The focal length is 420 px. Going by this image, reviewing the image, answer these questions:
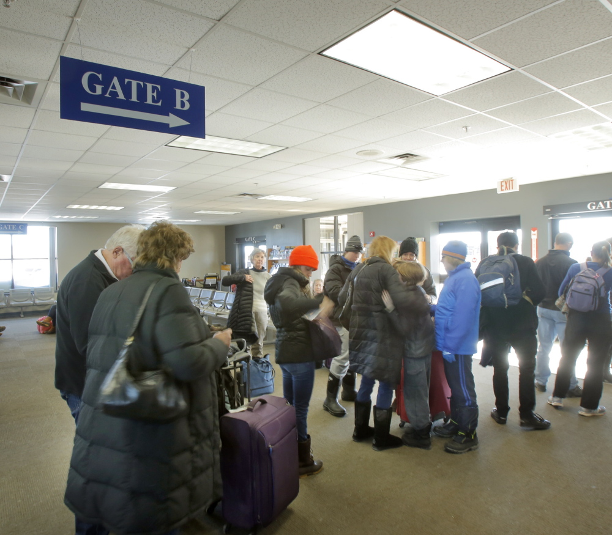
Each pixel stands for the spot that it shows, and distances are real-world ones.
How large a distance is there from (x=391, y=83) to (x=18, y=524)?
3.58m

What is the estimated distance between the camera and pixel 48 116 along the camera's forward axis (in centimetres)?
365

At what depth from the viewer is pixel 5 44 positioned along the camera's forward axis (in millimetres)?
2457

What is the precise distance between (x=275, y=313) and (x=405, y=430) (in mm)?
1521

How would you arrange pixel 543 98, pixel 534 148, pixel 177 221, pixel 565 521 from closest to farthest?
pixel 565 521
pixel 543 98
pixel 534 148
pixel 177 221

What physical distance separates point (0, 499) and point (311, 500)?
6.00 ft

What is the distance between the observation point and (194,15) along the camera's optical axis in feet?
7.20

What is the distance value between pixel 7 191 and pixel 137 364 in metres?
8.01

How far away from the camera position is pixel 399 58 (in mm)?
2725

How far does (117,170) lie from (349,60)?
4.32 metres

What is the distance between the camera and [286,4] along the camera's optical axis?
82.8 inches

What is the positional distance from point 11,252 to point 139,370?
16.2 meters

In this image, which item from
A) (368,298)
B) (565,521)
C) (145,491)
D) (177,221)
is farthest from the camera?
(177,221)

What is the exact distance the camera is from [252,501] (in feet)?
6.64

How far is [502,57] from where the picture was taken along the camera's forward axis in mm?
2699

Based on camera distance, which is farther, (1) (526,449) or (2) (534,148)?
(2) (534,148)

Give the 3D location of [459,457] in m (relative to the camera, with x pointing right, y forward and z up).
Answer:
(1.06, 2.91, -1.31)

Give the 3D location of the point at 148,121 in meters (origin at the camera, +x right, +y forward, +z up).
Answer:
(-0.89, 2.39, 0.83)

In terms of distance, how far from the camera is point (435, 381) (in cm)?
337

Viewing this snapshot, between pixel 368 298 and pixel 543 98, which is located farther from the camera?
pixel 543 98

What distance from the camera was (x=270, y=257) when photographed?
13.9 metres

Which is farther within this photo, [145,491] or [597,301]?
[597,301]

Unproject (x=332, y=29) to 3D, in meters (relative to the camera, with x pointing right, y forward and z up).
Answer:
(0.15, 2.35, 1.33)
